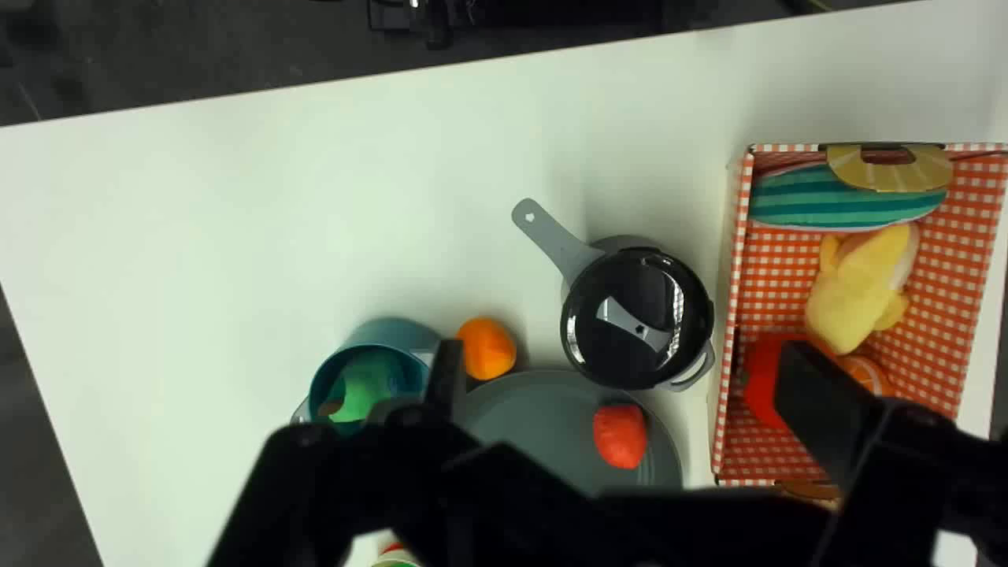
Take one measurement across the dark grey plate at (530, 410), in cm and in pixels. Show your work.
Actual span: about 20.7 cm
Edge pixels: (487, 383), (681, 480)
Apparent span = sqrt((681 - 487)^2 + (480 - 383)^2) = 217 px
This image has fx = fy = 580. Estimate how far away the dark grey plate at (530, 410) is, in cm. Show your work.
Depth = focal length * actual span / apparent span = 580 * 20.7 / 217 = 55.3 cm
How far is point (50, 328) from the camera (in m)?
0.557
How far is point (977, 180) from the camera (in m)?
0.412
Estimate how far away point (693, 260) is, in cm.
52.3
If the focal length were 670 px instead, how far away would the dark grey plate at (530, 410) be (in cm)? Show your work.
Depth = focal length * actual span / apparent span = 670 * 20.7 / 217 = 63.9 cm
